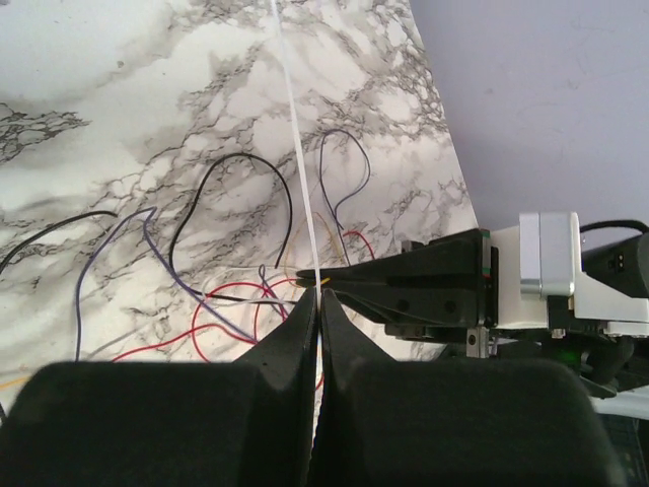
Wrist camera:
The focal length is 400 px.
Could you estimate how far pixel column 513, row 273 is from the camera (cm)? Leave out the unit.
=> 22.9
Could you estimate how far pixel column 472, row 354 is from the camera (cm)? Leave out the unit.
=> 23.5
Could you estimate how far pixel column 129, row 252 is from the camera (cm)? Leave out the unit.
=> 28.4
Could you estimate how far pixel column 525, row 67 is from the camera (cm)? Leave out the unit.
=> 64.5
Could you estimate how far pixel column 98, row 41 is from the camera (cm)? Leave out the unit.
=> 28.7
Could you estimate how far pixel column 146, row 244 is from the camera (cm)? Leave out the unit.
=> 29.3
